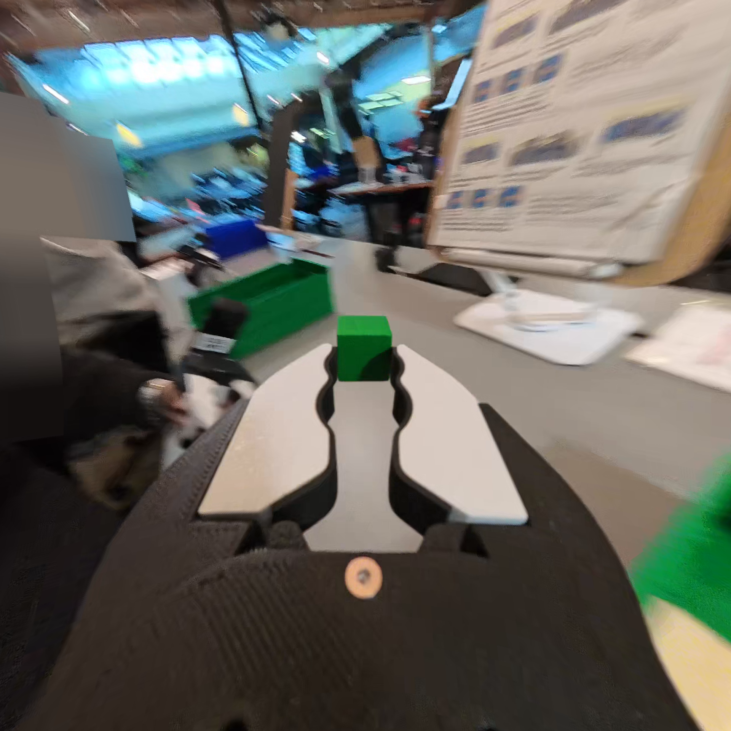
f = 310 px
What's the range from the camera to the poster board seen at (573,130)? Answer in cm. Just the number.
33.8
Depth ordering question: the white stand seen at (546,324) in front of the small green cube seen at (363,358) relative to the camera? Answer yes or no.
No.
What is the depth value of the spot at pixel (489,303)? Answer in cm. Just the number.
59.5
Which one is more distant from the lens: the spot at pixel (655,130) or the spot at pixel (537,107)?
spot at pixel (537,107)
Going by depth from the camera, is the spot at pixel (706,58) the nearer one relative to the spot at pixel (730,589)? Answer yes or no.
No.
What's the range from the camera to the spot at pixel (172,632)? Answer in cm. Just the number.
4.4
